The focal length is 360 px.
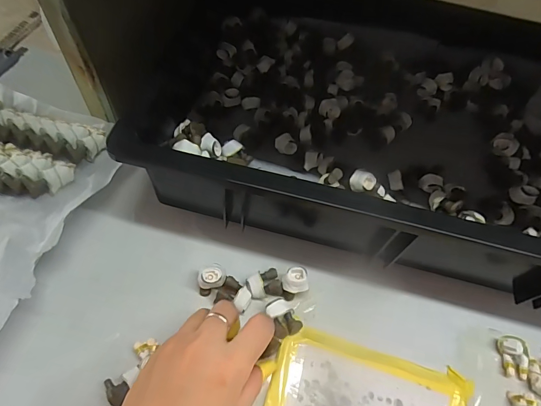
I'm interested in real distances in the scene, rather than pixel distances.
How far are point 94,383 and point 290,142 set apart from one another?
0.891ft

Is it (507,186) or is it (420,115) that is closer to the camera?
(507,186)

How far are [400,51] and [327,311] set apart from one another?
1.044 feet

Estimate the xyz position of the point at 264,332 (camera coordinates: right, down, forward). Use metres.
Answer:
(-0.004, 0.085, 0.231)

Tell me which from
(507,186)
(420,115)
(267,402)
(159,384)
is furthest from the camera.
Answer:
(420,115)

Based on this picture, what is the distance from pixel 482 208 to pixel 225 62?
0.31 m

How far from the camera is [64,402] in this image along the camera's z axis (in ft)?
0.85

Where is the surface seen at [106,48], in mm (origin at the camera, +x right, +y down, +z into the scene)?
(-135, -127, 292)

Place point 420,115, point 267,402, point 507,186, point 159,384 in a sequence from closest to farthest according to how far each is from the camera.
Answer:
point 159,384
point 267,402
point 507,186
point 420,115

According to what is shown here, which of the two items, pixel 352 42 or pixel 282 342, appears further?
pixel 352 42

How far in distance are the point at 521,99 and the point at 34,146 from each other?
0.51 m

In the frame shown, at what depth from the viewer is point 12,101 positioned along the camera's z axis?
0.38 meters

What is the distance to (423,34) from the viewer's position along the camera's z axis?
430 millimetres

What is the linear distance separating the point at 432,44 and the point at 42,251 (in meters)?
0.46

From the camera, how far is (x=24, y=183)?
29.7cm

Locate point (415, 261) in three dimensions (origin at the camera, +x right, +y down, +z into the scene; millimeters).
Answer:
(149, 60, 372)

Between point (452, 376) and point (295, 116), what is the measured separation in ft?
0.92

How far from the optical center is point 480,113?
1.395 ft

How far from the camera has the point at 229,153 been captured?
1.130 ft

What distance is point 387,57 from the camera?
431 millimetres

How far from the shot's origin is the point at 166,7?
0.33 meters

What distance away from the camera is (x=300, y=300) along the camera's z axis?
0.31 m

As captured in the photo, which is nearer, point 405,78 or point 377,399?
point 377,399
